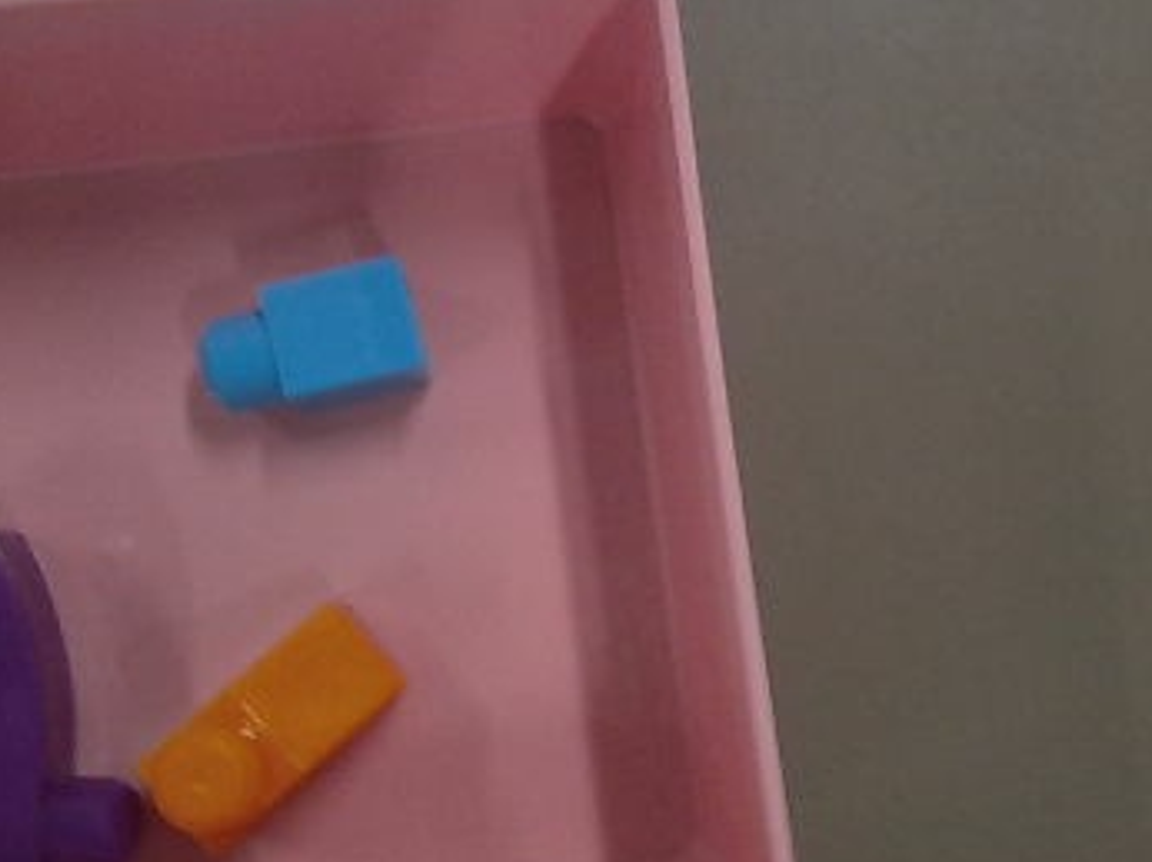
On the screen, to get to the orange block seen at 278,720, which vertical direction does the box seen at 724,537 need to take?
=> Down
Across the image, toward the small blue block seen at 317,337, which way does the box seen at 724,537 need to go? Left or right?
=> Left
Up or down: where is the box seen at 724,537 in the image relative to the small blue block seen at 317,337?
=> Down
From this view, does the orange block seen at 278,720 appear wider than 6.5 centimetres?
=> No
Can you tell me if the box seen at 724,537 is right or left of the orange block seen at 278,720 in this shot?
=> Right
